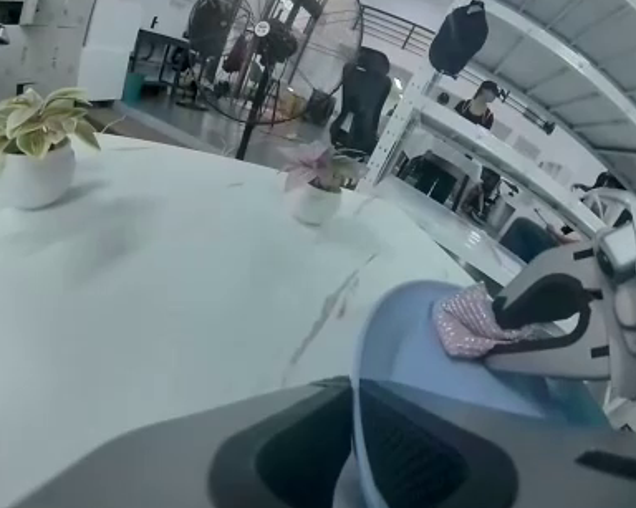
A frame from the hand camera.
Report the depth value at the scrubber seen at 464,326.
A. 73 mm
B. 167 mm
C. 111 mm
B.
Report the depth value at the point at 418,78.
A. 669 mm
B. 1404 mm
A.
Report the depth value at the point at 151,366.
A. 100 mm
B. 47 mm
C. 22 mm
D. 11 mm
A.
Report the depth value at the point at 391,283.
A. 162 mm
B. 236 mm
B.
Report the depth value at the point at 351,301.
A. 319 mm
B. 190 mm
B.
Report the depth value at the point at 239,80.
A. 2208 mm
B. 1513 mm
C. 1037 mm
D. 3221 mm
D.
